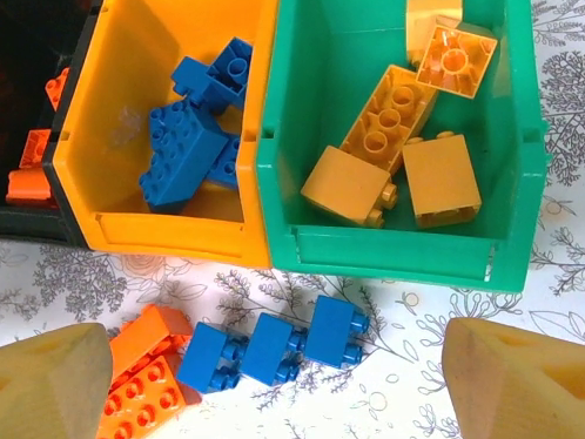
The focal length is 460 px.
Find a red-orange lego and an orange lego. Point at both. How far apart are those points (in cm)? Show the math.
Red-orange lego: pixel (152, 397), depth ≈ 25.2 cm
Orange lego: pixel (441, 179), depth ≈ 23.0 cm
Difference in the image plane ≈ 19.4 cm
Depth difference = 25.2 - 23.0 = 2.2 cm
Distance = √(difference in the image plane² + depth difference²) = √(19.4² + 2.2²) = 19.5 cm
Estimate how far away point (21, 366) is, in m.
0.07
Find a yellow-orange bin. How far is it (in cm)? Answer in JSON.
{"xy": [169, 9], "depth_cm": 31.7}
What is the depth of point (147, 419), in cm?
24.9
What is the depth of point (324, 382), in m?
0.25
